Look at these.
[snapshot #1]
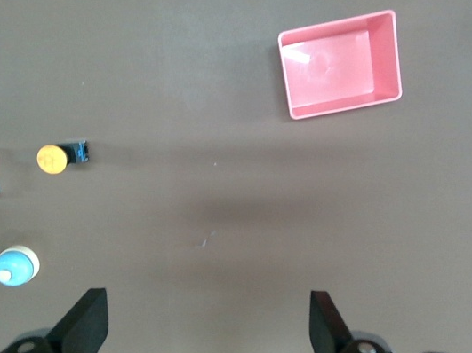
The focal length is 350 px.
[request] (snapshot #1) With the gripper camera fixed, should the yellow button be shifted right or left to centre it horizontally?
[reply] Right.
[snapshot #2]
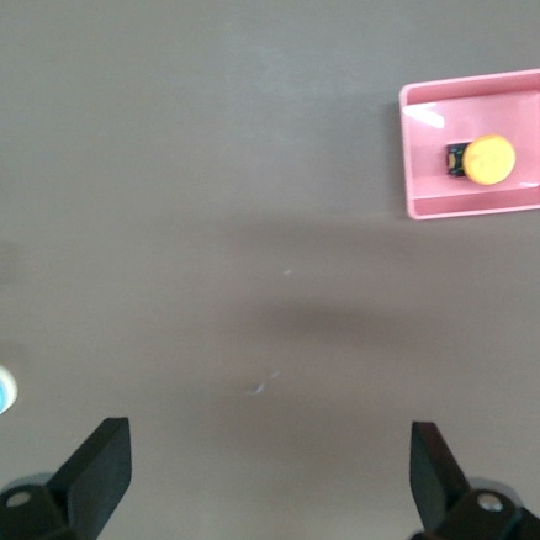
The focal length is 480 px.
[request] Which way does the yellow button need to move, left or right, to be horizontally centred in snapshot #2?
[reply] Left.
